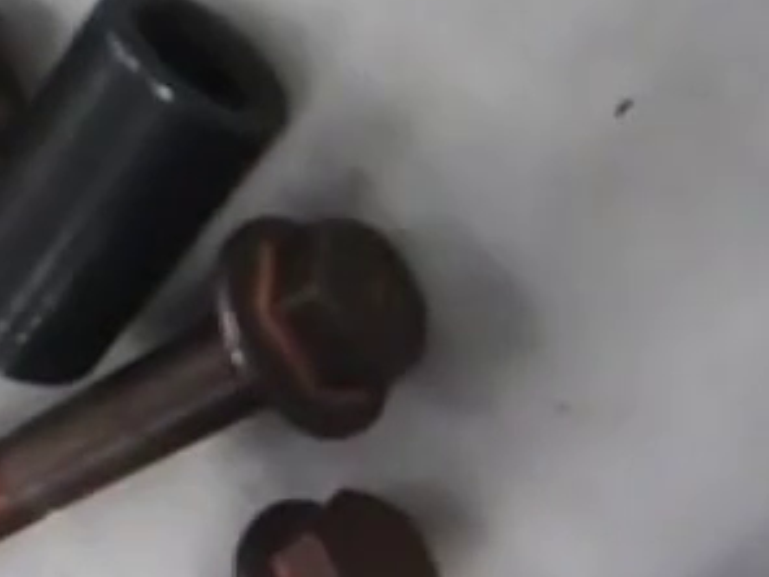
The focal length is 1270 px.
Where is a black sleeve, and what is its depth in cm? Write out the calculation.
Pixel: (97, 178)
Edge pixels: (17, 132), (187, 252)
Span in pixels = sqrt((187 - 17)**2 + (252 - 132)**2) = 208 px
True span ~ 1.7 cm
Depth = focal length * true span / span in pixels = 1270 * 1.7 / 208 = 10.4 cm
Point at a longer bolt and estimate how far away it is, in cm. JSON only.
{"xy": [136, 422], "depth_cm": 11.9}
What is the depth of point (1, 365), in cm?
11.4
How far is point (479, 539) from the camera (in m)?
0.122
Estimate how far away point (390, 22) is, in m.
0.107
